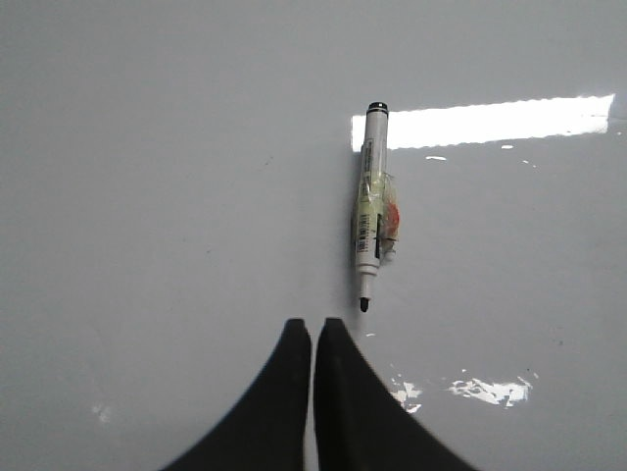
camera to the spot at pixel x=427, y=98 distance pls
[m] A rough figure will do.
0.35 m.
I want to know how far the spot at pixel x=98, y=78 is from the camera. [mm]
360 mm.
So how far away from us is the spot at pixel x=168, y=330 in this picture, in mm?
288 mm.
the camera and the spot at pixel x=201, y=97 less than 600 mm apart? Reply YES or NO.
YES.
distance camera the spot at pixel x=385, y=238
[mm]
296 mm.
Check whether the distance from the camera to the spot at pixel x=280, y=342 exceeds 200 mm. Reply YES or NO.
NO.
